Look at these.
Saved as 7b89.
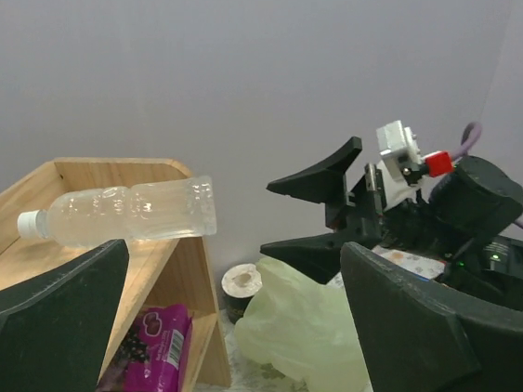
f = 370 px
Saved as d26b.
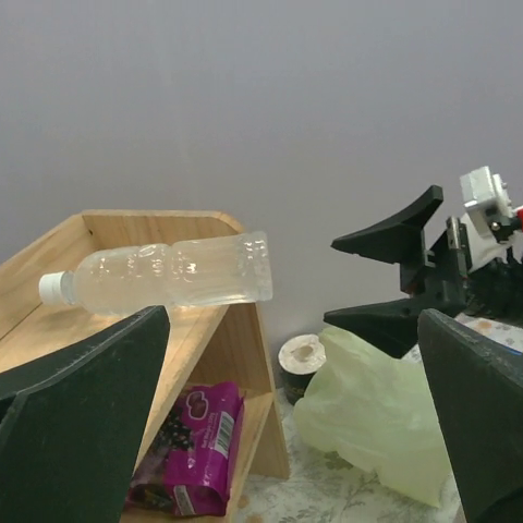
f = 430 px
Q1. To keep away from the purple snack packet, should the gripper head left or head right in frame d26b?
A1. Right

